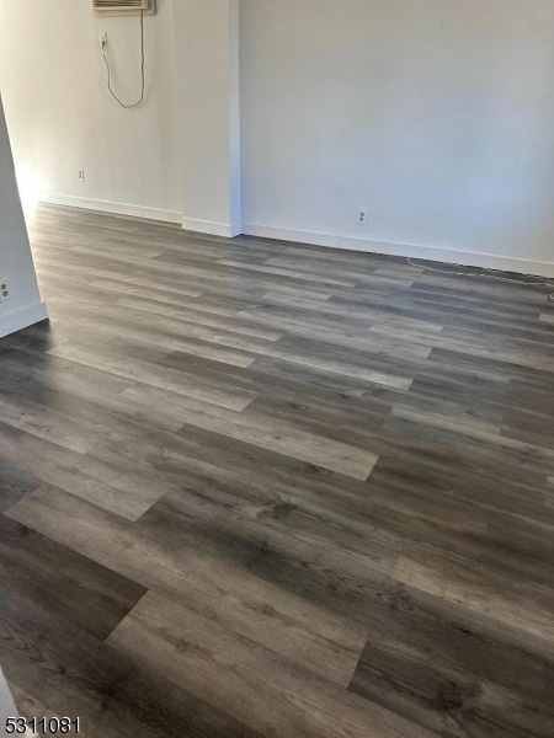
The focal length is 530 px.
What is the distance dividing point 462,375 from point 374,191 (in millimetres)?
2147

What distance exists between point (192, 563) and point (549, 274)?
11.3ft

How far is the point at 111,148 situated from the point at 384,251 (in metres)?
2.97

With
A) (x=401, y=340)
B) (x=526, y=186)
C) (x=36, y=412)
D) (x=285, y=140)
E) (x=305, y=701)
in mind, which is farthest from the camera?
(x=285, y=140)

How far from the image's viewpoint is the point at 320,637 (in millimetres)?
1338

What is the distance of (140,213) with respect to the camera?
5387 millimetres

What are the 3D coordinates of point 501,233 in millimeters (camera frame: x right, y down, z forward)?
(1636, -991, 3881)

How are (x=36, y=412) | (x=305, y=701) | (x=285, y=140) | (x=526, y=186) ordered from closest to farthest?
(x=305, y=701) < (x=36, y=412) < (x=526, y=186) < (x=285, y=140)

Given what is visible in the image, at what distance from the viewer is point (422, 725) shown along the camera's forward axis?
1.16 m

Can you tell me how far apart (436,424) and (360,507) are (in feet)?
2.07

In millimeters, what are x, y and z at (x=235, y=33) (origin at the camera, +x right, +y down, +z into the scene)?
(-322, -2616, 4156)

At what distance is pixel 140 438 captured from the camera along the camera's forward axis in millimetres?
2064

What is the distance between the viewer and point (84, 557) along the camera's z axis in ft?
5.06

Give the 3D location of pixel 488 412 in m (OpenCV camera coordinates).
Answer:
(0.91, 0.19, 2.30)

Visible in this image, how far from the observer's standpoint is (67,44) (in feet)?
16.9

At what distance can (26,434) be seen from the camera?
6.81ft

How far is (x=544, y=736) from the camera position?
3.76 feet

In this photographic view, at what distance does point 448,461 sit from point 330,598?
788mm

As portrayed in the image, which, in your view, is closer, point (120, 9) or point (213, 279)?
point (213, 279)

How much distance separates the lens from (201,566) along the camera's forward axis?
1.53 metres

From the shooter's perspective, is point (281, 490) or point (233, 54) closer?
point (281, 490)

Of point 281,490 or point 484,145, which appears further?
point 484,145

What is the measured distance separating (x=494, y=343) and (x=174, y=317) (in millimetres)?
1815
